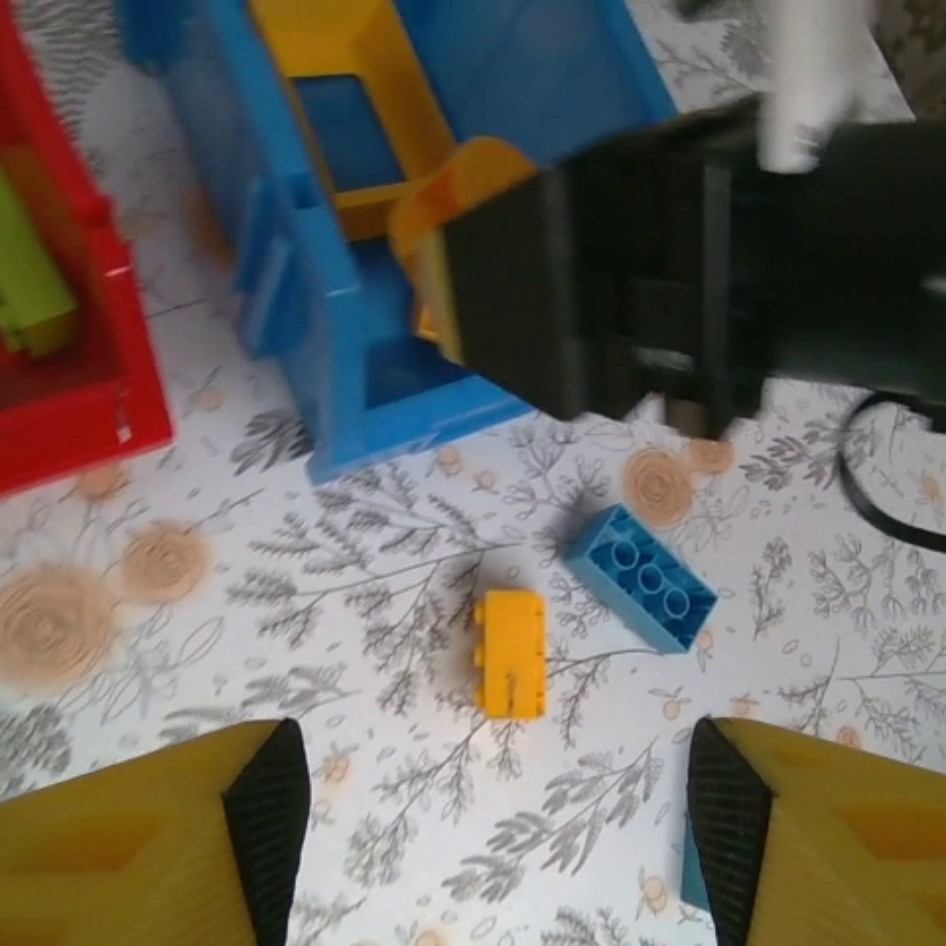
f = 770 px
Prompt: Would the red bin at [123, 375] be on the right or left hand side of a person facing the camera head-on?
Response: right

Prompt: Does the red bin at [123, 375] appear somewhere other than left of the photo's centre?
Response: no

Prompt: If you stood in front of the camera, facing it, which way, left or right, would you turn your head to look straight at the blue brick at [639, 576]?
Response: left

